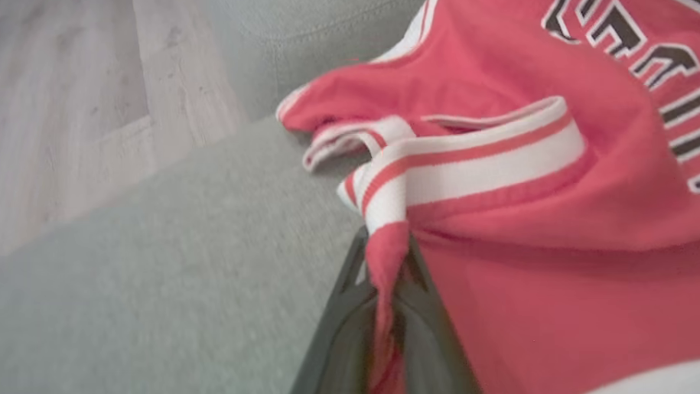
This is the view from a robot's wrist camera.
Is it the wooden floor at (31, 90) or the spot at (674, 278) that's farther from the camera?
My answer is the wooden floor at (31, 90).

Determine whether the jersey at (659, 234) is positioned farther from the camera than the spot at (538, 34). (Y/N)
N

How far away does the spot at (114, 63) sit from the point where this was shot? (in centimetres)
I'd estimate 119.1cm.

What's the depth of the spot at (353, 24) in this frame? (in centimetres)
About 35.9cm.

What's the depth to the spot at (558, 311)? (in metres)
0.102m.

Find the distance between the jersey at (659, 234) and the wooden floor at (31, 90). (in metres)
Straight line: 1.600m.

